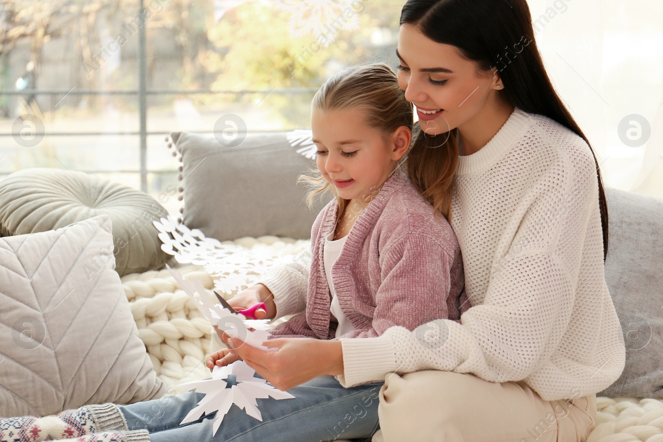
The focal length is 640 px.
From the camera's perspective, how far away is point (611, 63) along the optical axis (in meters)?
1.78

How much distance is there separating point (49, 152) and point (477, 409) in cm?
243

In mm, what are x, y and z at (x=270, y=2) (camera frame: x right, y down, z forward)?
(-290, -1038, 3073)

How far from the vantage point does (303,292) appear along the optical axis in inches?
50.4

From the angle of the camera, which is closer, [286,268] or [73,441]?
[73,441]

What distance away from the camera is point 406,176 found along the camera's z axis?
1.14 meters

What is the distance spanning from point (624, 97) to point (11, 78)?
8.13 feet

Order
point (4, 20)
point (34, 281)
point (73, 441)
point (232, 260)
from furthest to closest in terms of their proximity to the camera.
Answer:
point (4, 20) > point (232, 260) > point (34, 281) > point (73, 441)

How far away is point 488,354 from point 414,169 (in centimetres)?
35

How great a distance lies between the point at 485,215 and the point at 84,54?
2447 mm

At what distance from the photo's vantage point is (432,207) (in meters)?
1.10

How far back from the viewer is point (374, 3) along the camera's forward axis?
10.7ft

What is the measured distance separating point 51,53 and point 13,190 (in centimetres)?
159

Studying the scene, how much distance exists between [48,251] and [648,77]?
156cm

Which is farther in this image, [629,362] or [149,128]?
[149,128]

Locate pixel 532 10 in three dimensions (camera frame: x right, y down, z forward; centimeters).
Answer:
(59, -62, 189)

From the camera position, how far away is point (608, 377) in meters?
1.03

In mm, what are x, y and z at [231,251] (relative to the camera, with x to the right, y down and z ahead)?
(-259, 79, 1663)

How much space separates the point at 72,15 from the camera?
287cm

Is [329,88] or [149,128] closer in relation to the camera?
[329,88]

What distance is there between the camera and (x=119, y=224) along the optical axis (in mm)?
1541

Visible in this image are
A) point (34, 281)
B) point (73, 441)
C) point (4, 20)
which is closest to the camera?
point (73, 441)

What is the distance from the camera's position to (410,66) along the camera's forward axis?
102cm
